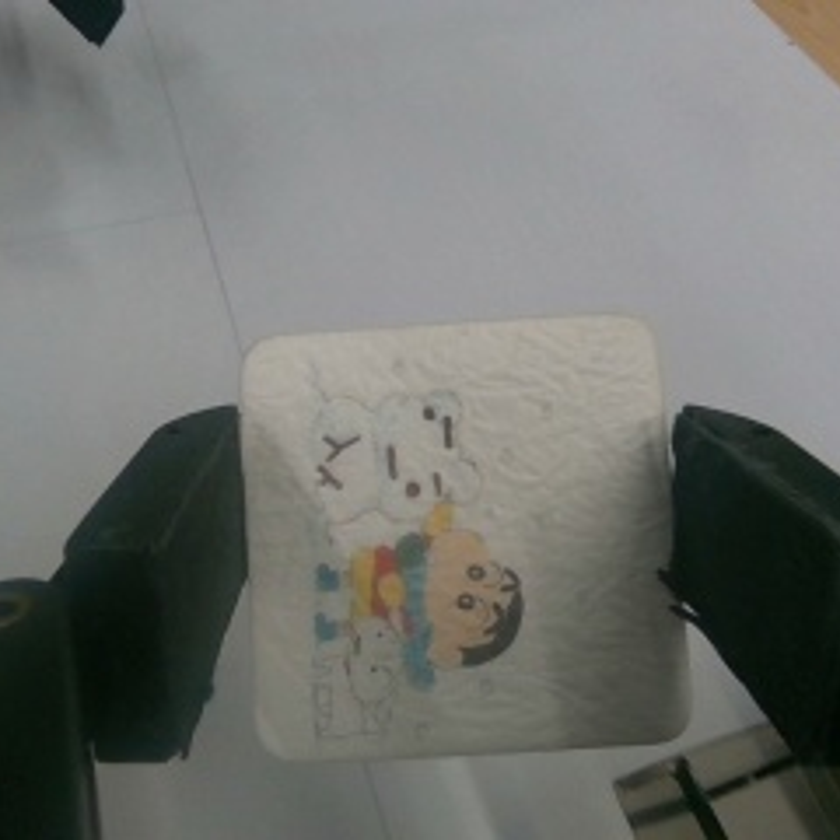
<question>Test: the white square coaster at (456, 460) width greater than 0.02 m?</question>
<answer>Yes.</answer>
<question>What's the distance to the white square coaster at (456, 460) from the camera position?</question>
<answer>~8.9 cm.</answer>
